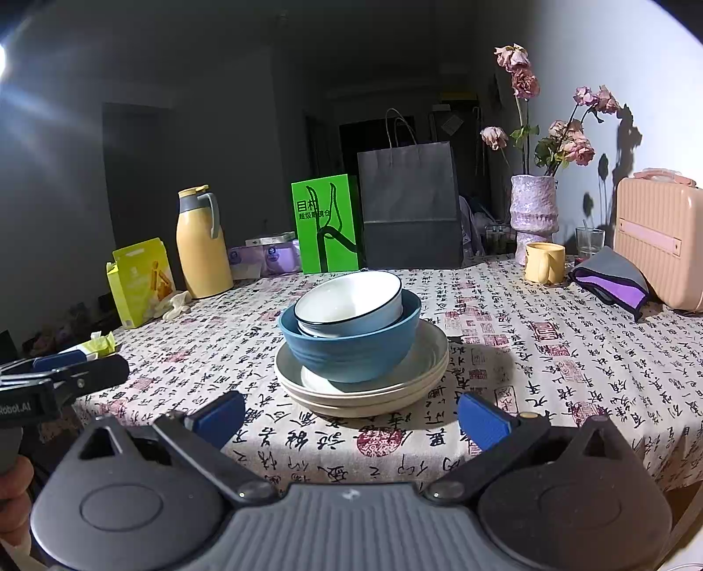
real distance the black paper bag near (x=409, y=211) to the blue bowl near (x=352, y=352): 2.1 ft
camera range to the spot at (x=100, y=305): 7.4 ft
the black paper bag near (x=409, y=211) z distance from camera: 2.7 ft
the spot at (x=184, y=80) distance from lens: 8.6 ft
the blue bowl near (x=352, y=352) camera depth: 1.0 ft
